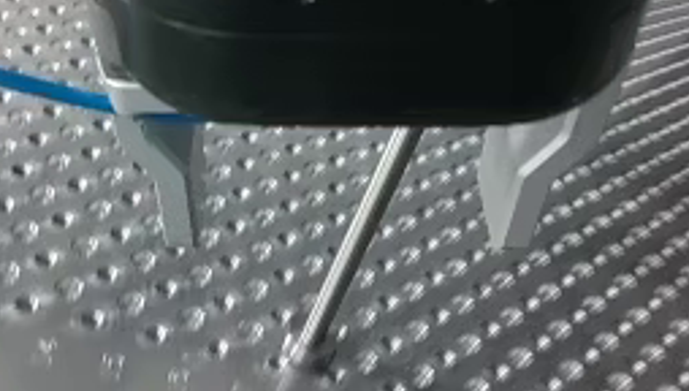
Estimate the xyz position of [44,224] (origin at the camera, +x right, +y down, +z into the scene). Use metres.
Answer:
(-0.102, 0.010, 0.276)

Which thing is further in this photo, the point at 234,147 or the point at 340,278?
the point at 234,147

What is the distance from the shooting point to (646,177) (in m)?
0.449

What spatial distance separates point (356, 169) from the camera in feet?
1.195

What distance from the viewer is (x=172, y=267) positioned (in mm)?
282

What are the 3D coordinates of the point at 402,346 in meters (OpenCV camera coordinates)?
(0.020, 0.053, 0.292)

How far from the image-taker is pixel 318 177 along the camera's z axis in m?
0.350

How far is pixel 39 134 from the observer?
1.017ft

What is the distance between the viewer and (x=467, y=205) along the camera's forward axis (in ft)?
1.222

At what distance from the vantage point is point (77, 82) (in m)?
0.342

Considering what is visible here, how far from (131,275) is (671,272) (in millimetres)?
246

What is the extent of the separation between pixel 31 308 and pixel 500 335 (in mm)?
168

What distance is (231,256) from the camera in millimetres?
296

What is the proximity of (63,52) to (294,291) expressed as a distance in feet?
0.518

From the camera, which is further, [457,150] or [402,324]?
[457,150]

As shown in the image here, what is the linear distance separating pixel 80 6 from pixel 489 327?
0.799 feet

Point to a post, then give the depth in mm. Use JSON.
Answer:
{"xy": [337, 281], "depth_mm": 255}

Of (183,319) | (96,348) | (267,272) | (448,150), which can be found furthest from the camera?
(448,150)
